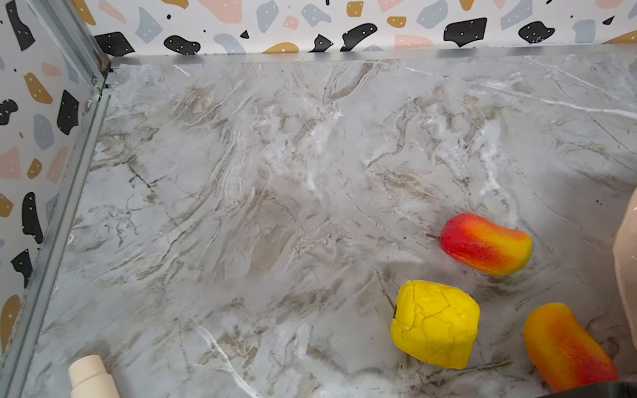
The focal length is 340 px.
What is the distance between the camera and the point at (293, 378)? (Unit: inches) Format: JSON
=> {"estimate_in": 11.2}
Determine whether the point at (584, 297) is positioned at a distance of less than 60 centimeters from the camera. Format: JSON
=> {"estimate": true}
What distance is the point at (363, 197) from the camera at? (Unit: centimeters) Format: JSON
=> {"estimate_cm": 37.9}
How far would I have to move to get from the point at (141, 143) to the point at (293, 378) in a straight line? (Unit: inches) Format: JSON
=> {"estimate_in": 12.4}
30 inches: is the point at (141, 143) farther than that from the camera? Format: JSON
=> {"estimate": false}
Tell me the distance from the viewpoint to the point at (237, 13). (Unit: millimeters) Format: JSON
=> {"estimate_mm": 481}
